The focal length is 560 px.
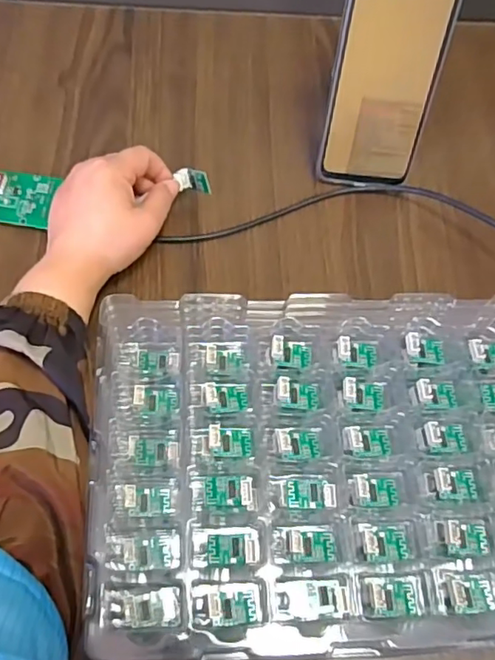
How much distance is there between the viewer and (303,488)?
0.32 meters

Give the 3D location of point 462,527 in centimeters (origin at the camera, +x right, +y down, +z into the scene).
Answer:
(12.3, 11.6, 31.7)

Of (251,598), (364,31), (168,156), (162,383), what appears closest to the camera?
(251,598)

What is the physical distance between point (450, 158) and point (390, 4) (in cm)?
14.8

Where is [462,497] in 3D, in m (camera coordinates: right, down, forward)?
(0.127, 0.101, 0.327)

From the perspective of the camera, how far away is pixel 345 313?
37.6cm

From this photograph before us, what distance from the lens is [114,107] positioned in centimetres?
50.1

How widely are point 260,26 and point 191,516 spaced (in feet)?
1.58

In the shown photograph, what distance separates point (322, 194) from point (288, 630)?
33.7cm

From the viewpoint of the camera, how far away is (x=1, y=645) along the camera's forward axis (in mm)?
225

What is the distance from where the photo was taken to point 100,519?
0.30m

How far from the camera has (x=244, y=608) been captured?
11.08 inches

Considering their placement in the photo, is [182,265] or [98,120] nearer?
[182,265]

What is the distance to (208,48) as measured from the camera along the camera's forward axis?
1.810 feet

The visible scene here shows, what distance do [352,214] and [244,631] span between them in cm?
33.0

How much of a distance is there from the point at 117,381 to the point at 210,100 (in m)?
0.30

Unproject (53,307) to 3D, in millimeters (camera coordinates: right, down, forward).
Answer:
(-121, -12, 343)

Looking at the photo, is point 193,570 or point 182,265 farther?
point 182,265

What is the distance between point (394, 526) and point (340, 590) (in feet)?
0.17

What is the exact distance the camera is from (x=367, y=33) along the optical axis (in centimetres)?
42.6

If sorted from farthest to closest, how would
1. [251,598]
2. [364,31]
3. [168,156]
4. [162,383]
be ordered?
[168,156] → [364,31] → [162,383] → [251,598]

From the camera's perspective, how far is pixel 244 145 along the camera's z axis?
1.637 feet
